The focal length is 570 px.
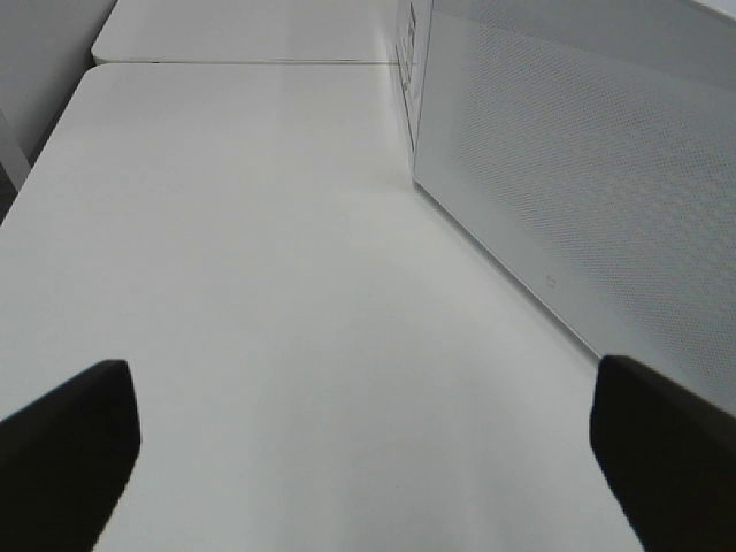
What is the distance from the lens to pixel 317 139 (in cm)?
57.0

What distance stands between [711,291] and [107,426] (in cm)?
29.8

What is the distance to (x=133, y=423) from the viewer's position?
119mm

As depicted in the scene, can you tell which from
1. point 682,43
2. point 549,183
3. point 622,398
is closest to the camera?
point 622,398

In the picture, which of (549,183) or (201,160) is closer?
(549,183)

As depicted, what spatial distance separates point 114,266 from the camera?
1.498 feet

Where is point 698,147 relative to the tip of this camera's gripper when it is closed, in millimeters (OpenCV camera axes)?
(161, -81, 156)

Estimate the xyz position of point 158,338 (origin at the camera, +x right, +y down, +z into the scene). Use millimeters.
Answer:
(-149, 63, 409)

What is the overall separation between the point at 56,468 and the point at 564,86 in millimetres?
324

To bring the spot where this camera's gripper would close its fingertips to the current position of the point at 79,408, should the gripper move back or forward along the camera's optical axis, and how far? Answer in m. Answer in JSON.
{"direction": "back", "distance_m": 0.023}

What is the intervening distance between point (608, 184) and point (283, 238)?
0.846 feet

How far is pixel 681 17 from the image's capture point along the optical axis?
26.1 centimetres

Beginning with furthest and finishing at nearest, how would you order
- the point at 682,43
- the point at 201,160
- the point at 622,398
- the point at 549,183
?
1. the point at 201,160
2. the point at 549,183
3. the point at 682,43
4. the point at 622,398

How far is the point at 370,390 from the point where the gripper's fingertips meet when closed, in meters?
0.268

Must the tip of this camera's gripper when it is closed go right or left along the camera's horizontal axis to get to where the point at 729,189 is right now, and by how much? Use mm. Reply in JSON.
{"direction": "right", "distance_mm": 172}

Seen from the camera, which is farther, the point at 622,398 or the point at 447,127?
the point at 447,127

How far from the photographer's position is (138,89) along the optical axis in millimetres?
629

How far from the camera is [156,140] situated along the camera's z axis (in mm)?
567

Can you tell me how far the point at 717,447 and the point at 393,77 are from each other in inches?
23.81

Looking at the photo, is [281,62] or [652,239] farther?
[281,62]

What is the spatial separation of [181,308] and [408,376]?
0.583 ft

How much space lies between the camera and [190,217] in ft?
1.623

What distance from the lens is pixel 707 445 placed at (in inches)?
3.39

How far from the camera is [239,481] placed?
339mm

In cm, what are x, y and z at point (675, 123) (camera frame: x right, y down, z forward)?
(15.3, -6.3, 28.3)

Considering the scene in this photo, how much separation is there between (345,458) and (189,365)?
128mm

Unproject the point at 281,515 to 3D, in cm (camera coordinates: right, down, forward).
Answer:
(-4.8, 15.1, 32.5)
